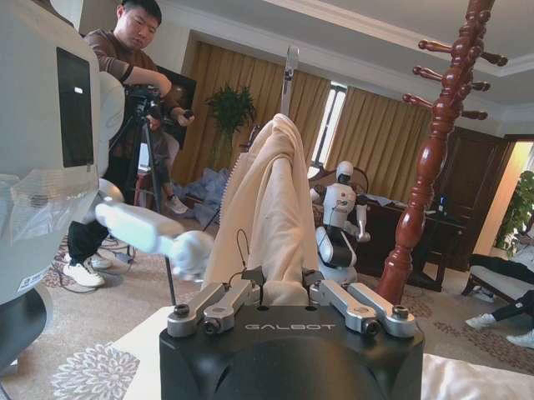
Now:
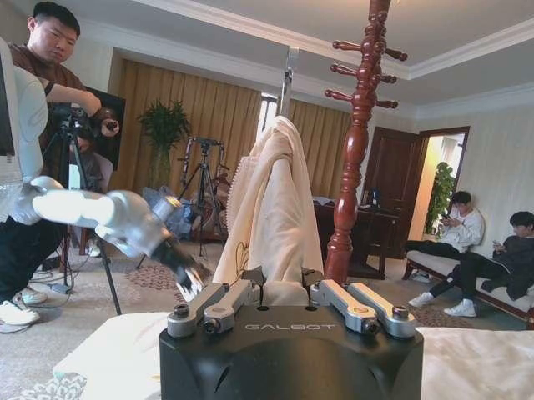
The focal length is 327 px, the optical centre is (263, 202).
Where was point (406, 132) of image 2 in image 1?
[489, 134]
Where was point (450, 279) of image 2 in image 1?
[519, 305]
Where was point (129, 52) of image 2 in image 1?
[204, 35]
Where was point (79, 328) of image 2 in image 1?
[136, 298]
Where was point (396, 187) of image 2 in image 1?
[468, 193]
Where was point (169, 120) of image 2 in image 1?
[236, 104]
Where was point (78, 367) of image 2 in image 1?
[128, 347]
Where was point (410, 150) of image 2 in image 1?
[490, 155]
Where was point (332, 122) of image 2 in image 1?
[403, 117]
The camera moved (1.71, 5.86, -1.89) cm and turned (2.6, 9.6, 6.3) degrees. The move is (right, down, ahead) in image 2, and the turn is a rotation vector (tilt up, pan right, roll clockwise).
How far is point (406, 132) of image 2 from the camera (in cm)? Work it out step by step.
Same point in image 1: (489, 134)
Lens distortion: small
Without the rotation = (489, 134) rotated by (-2.6, -9.6, -6.3) degrees = (407, 136)
Parallax in y = 136 - 132 = 4 px, too small to triangulate
Depth ≈ 509.5 cm
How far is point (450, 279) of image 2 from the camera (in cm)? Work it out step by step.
Same point in image 1: (519, 305)
Lens distortion: small
Without the rotation = (519, 305) rotated by (-2.6, -9.6, -6.3) degrees = (452, 286)
Parallax in y = 286 - 279 = 7 px, too small to triangulate
Depth ≈ 320.9 cm
